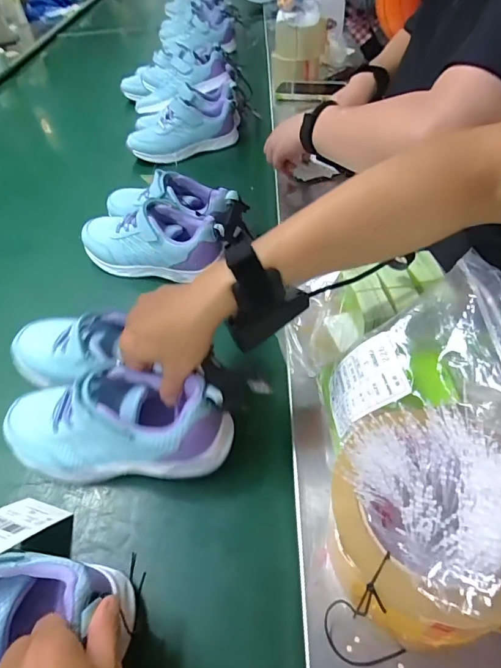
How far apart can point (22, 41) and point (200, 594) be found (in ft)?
7.549

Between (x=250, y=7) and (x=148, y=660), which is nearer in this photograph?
(x=148, y=660)

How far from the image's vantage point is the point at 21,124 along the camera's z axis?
130.9 cm

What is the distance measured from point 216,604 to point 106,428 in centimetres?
16.0

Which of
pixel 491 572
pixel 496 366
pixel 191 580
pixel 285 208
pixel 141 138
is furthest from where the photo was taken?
pixel 141 138

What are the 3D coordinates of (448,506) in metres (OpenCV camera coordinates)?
(0.095, 0.083, 0.199)

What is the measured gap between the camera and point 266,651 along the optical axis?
0.306 metres

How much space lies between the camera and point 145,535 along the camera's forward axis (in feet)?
1.117

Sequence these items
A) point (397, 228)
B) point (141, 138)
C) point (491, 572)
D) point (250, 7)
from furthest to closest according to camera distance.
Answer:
point (250, 7)
point (141, 138)
point (397, 228)
point (491, 572)

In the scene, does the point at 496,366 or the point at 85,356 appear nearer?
the point at 496,366

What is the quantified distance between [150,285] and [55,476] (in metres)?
0.281

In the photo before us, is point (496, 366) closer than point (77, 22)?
Yes

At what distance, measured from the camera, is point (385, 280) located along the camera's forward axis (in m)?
0.404

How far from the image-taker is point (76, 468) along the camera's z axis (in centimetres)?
36.2

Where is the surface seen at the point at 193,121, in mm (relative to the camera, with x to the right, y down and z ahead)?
(-108, -404, 779)

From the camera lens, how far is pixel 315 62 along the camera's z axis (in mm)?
926

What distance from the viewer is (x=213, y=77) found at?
885 millimetres

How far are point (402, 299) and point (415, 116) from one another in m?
0.188

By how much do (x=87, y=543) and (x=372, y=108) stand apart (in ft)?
1.654

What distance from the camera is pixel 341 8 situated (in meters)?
1.214

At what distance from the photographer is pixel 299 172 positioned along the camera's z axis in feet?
2.163

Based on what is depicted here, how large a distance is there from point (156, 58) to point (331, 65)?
435 mm

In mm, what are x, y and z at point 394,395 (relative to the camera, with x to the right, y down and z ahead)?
(97, 41, 278)
